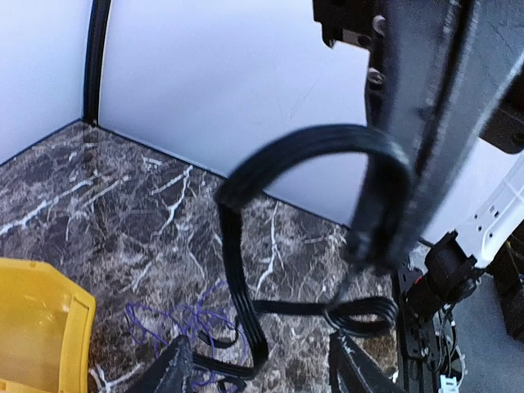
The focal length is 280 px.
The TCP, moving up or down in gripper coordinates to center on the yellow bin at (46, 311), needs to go 11.7 cm down.
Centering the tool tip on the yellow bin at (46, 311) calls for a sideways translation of 22.8 cm to the left.
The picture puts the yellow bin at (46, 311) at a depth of 22.7 cm.
